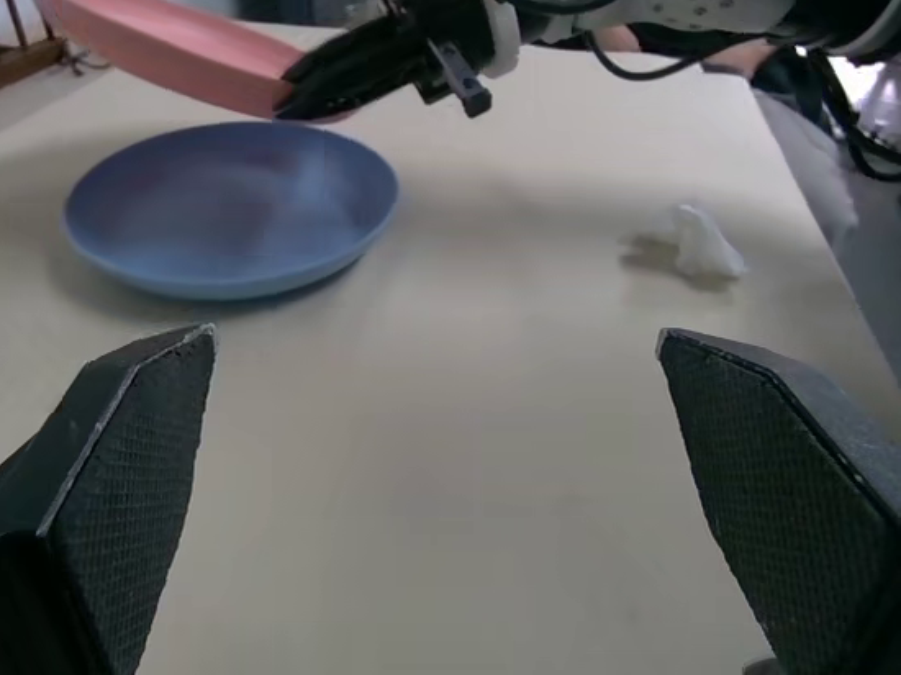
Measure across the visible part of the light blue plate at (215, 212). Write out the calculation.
True span ≈ 17.9 cm
Edges: (66, 212), (392, 212)
Apparent span = 392 − 66 = 326 px
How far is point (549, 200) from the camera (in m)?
0.411
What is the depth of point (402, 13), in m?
0.311
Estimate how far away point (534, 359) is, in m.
0.292
